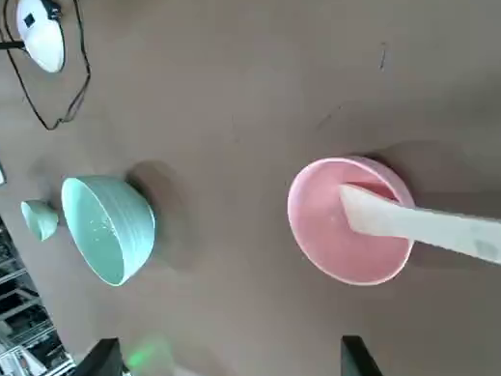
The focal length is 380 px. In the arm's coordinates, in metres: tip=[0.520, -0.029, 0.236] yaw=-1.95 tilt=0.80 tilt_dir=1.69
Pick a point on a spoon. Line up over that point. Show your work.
Spoon: at (457, 236)
Going straight down, the gripper lands at: (438, 174)
Offset right in the picture ≈ 0.042 m
Offset up in the picture ≈ -0.006 m
Picture right, in the arm's axes = (cos(yaw), sin(yaw)) = (cos(-1.95), sin(-1.95)) = (-0.370, -0.929)
Picture up, in the arm's axes = (-sin(yaw), cos(yaw)) = (0.929, -0.370)
Move = offset right × picture right + offset up × picture up = 0.042 × (-0.370, -0.929) + (-0.006) × (0.929, -0.370) = (-0.021, -0.037) m
Goal = tip + move = (0.520, -0.029) + (-0.021, -0.037) = (0.499, -0.066) m
Length of the move = √((-0.021)² + (-0.037)²) = 0.043 m
Already lined up (within 0.02 m)? 0.043 ≥ 0.02, so no
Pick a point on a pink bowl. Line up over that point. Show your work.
Pink bowl: at (325, 226)
Going straight down, the gripper lands at: (438, 174)
Offset right in the picture ≈ -0.086 m
Offset up in the picture ≈ -0.070 m
Picture right, in the arm's axes = (cos(yaw), sin(yaw)) = (cos(-1.95), sin(-1.95)) = (-0.370, -0.929)
Picture up, in the arm's axes = (-sin(yaw), cos(yaw)) = (0.929, -0.370)
Move = offset right × picture right + offset up × picture up = -0.086 × (-0.370, -0.929) + (-0.070) × (0.929, -0.370) = (-0.033, 0.106) m
Goal = tip + move = (0.520, -0.029) + (-0.033, 0.106) = (0.487, 0.077) m
Length of the move = √((-0.033)² + 0.106²) = 0.111 m
Already lined up (within 0.02 m)? 0.111 ≥ 0.02, so no
